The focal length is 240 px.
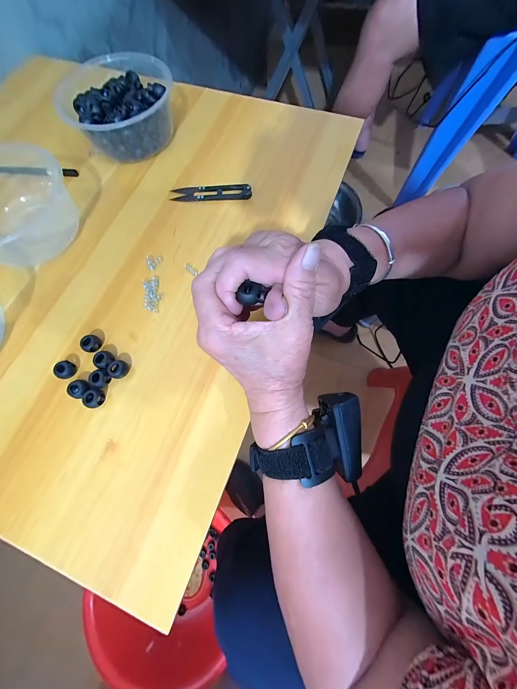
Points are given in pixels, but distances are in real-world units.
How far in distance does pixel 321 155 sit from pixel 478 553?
1.290 ft

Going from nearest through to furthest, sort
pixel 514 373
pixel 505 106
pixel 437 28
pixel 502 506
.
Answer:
pixel 502 506, pixel 514 373, pixel 437 28, pixel 505 106

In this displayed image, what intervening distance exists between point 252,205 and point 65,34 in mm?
516

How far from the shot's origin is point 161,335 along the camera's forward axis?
0.828 feet

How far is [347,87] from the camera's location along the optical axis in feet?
1.949

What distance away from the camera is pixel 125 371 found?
23.5cm

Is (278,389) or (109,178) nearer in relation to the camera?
(278,389)

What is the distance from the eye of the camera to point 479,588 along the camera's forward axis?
0.103 metres

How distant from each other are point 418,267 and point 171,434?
0.957ft

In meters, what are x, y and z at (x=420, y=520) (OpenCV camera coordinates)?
(0.102, 0.111, 0.154)

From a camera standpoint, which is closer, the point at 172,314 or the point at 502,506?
the point at 502,506

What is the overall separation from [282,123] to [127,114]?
0.196 metres

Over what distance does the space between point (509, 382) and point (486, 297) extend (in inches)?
2.87

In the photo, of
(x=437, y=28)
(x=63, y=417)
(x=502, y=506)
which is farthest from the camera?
(x=437, y=28)

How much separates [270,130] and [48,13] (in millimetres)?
443

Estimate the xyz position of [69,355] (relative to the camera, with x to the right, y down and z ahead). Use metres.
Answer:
(-0.191, 0.011, 0.247)

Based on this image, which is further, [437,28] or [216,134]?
[437,28]

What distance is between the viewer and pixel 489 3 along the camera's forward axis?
1.434ft

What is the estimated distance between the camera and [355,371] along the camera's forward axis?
2.308ft

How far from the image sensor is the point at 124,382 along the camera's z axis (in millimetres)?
239

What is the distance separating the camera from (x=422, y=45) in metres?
0.503

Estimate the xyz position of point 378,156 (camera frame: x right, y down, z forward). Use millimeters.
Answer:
(443, -694, 903)

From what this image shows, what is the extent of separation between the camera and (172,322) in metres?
0.255
